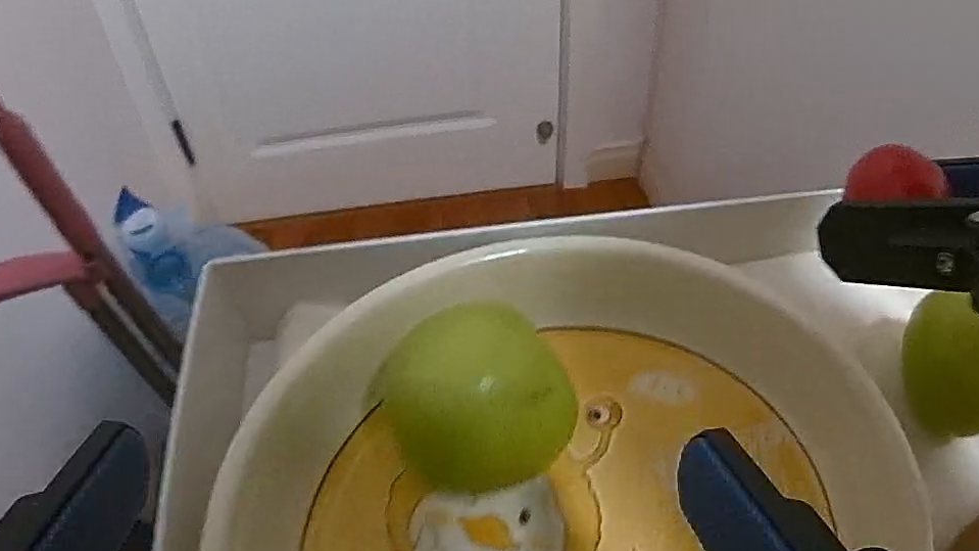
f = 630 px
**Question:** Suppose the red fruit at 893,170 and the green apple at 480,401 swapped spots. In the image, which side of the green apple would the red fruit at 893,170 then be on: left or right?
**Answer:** left

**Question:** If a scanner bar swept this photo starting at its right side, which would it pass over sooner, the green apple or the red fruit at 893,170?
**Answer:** the red fruit

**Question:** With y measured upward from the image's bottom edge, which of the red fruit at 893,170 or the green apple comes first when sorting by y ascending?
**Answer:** the green apple

